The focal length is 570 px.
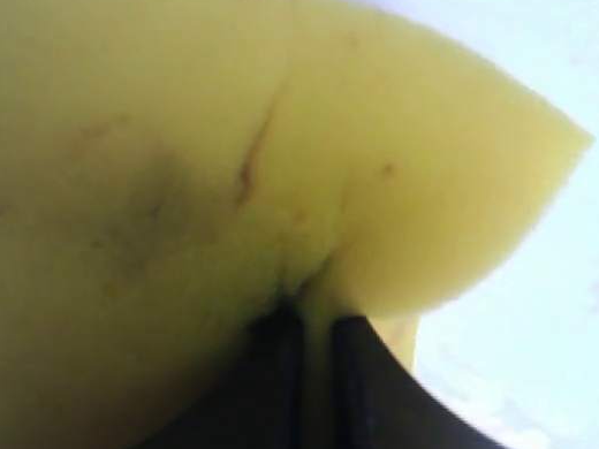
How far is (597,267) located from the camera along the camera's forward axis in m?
0.167

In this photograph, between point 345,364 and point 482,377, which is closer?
point 345,364

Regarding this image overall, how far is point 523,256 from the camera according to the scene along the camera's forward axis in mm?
161

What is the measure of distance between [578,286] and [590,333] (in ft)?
0.049

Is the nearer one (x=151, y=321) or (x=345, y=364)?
(x=345, y=364)

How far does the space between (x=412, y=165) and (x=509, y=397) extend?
0.076 m

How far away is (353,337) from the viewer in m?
0.100

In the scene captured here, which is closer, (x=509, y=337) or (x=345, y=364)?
(x=345, y=364)

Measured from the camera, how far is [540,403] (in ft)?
0.544

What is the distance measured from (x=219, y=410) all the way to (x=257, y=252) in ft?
0.194

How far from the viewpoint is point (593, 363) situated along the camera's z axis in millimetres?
169

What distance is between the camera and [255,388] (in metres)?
0.082

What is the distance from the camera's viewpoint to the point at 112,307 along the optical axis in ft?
0.423

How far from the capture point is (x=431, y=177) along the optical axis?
0.460 feet

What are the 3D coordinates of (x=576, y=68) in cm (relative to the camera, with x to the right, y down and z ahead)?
(8.0, -4.5, 16.3)

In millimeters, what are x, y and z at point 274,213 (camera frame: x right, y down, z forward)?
(-6, -3, 132)

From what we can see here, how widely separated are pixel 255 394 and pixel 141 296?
0.058 metres

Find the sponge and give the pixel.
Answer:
(173, 173)
